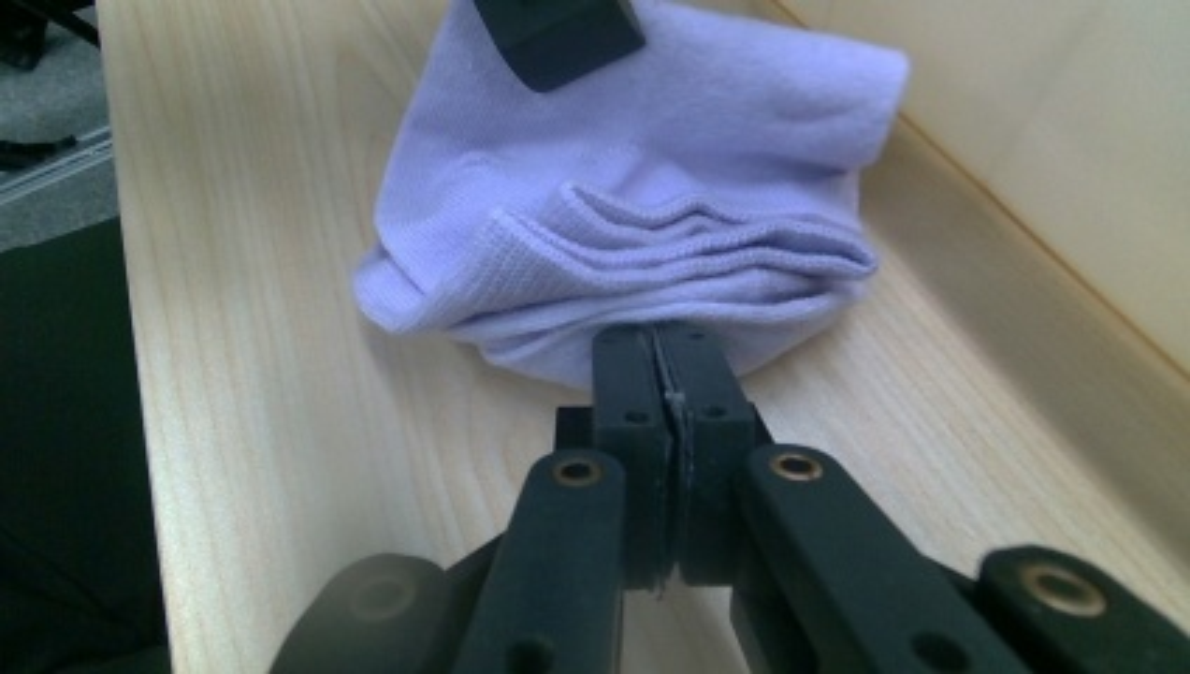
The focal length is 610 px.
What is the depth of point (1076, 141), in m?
0.11
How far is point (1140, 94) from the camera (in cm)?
9.4
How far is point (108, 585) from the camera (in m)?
0.22
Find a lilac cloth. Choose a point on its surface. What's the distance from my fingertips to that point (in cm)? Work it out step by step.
Where the fingertips would meet: pixel (641, 383), depth ≈ 11.2 cm
Lilac cloth: pixel (568, 228), depth ≈ 8.8 cm
Forward = object depth - fingertip depth = 8.8 - 11.2 = -2.4 cm
Right of the fingertips ≈ -1.3 cm
Down from the fingertips ≈ -2.4 cm
Distance = √(forward² + right² + down²) = √((-2.4)² + (-1.3)² + (-2.4)²) = 3.6 cm
